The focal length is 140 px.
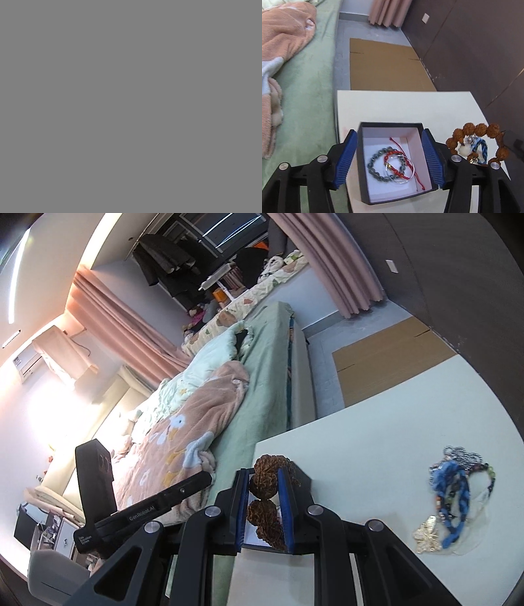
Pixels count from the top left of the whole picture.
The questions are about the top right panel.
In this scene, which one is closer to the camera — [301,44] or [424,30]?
[301,44]

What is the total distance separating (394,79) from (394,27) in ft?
3.324

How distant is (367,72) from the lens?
3.284 ft

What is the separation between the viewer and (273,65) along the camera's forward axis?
0.196 metres

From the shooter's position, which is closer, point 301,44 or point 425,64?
point 301,44

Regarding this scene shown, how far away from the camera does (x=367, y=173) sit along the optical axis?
0.688 ft

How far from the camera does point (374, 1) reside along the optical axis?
47.56 inches

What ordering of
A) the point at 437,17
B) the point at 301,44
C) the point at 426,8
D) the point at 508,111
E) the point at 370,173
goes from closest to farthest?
1. the point at 370,173
2. the point at 301,44
3. the point at 508,111
4. the point at 437,17
5. the point at 426,8

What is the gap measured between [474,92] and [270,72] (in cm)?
98.8

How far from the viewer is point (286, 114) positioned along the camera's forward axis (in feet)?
0.691

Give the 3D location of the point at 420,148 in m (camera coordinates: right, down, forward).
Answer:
(0.047, 0.071, 0.228)

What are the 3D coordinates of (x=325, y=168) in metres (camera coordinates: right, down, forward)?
(-0.039, 0.037, 0.069)

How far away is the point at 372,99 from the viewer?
0.303 meters

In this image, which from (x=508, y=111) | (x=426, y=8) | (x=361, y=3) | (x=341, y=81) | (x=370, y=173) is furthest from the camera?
(x=361, y=3)

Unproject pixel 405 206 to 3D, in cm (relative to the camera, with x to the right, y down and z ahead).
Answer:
(2.3, 17.4, 19.7)

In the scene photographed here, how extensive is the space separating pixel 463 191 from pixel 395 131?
7.44 inches

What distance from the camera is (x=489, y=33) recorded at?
62.9cm

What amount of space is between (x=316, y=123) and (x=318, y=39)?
11.92 inches

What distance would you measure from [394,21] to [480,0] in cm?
111.8

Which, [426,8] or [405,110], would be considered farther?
[426,8]

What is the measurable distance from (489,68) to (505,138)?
76.4cm

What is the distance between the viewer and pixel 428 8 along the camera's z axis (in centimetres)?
112.9

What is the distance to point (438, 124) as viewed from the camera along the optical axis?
0.328 m
